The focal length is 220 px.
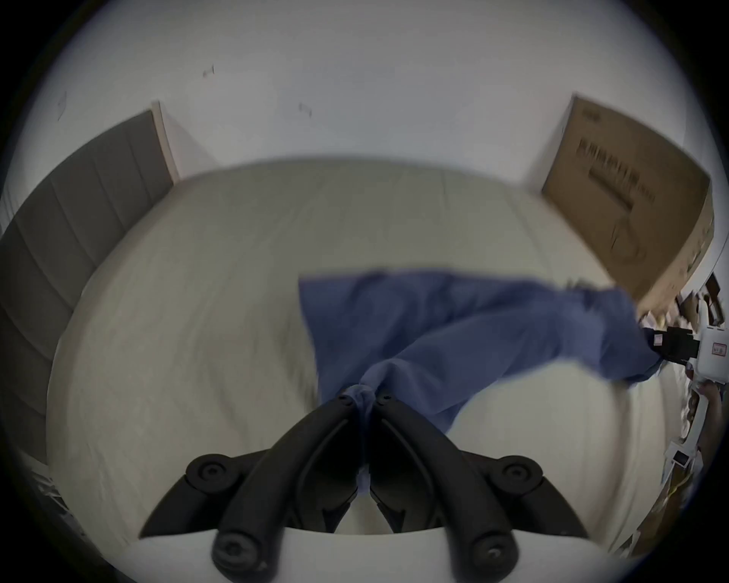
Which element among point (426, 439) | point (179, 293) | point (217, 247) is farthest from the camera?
point (217, 247)

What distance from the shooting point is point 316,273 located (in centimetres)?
24.8

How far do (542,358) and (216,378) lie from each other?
1.146ft

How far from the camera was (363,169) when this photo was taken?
0.473 meters

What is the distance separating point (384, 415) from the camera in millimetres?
79

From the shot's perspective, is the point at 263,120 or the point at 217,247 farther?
the point at 263,120

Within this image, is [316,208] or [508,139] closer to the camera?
[316,208]

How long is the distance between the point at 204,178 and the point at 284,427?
0.740 m

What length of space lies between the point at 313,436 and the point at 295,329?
14.8 cm

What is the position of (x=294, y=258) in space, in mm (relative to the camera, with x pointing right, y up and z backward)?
(-91, 44, -266)

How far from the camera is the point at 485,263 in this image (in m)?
0.278

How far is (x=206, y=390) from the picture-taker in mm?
154

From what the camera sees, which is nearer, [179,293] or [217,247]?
[179,293]

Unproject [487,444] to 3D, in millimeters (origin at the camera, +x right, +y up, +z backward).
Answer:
(112, -138, -143)

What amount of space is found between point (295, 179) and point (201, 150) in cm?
54.5

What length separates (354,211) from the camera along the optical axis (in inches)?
13.50

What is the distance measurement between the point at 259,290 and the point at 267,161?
0.523 meters

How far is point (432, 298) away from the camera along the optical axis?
0.748 feet

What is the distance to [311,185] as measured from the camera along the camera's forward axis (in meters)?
0.410

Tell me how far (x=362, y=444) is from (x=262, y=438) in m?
0.103

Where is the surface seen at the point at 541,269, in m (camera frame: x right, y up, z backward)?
(0.296, 0.039, -0.283)

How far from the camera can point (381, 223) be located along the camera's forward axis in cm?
32.2

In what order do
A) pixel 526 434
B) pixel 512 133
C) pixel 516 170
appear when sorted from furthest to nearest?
pixel 516 170
pixel 512 133
pixel 526 434
